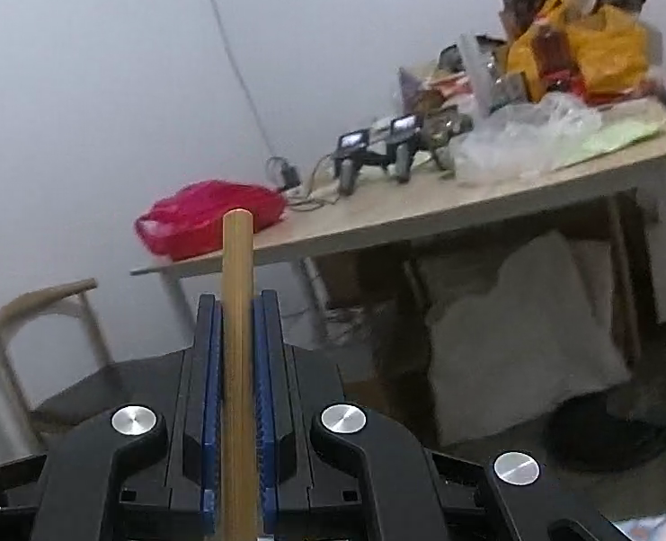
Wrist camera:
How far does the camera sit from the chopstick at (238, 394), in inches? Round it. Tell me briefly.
Along the camera's viewing axis, the chopstick at (238, 394) is 4 in out.
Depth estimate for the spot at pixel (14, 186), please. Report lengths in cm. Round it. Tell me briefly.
Measured from the camera, the spot at pixel (14, 186) is 147 cm away.
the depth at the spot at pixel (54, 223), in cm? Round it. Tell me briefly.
The camera sees the spot at pixel (54, 223) at a depth of 157 cm.
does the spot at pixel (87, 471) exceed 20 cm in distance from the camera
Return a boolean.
False
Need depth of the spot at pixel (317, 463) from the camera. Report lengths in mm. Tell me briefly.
The spot at pixel (317, 463) lies at roughly 77 mm from the camera.
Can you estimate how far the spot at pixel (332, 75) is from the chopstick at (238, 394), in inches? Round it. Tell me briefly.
Between the chopstick at (238, 394) and the spot at pixel (332, 75), the distance is 90 in.
